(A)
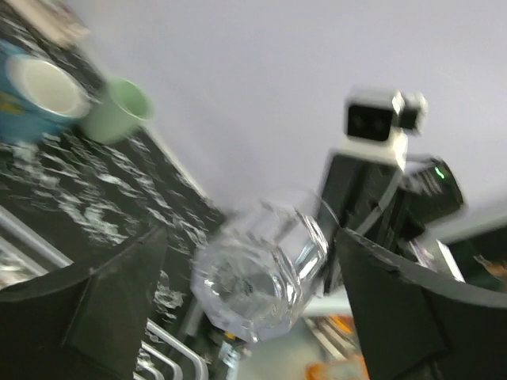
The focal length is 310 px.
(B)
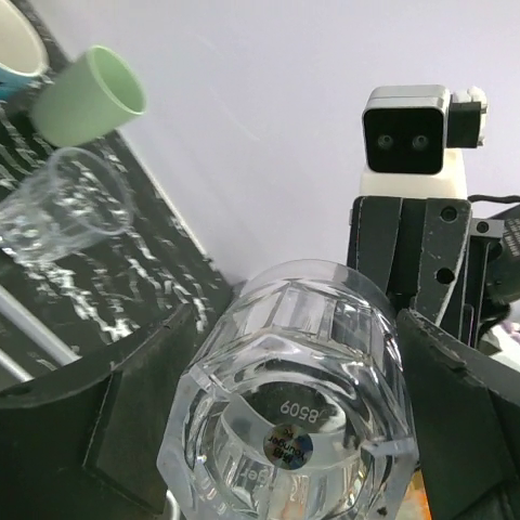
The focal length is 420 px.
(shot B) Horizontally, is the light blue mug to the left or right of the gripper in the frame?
left
